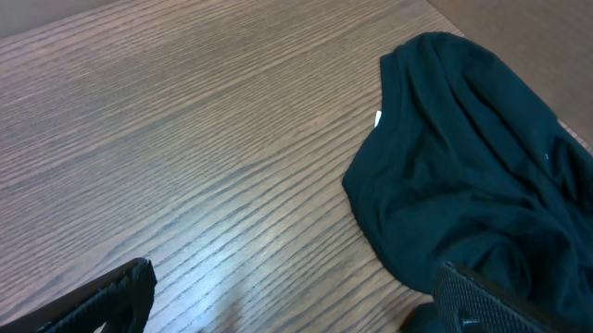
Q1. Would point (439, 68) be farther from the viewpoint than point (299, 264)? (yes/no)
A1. yes

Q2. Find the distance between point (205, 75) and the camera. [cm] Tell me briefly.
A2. In camera coordinates, point (205, 75) has a depth of 31.7 centimetres.

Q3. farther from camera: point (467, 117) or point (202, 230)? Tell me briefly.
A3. Looking at point (467, 117) and point (202, 230), the one further back is point (467, 117).

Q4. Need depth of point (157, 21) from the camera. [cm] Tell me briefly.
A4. The depth of point (157, 21) is 33.9 centimetres.

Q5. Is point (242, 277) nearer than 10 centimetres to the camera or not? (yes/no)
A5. no

